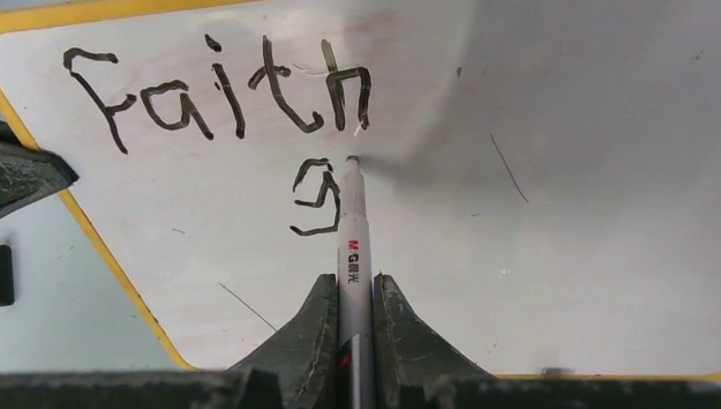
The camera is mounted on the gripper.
the surface at column 84, row 66 camera range (cm) ... 16.7
which nearer the surface at column 50, row 252 vs the surface at column 494, row 36 ... surface at column 494, row 36
distance camera to the surface at column 549, row 54 (cm) ... 14.7
farther of the surface at column 583, row 296 and the surface at column 505, row 71 ... surface at column 583, row 296
the surface at column 563, row 297 depth estimate (cm) ... 21.2
3D dist the surface at column 505, row 71 to the surface at column 583, row 296 (cm) ... 11.2
the surface at column 494, row 36 to the surface at column 563, row 297 straight line (cm) ... 12.1
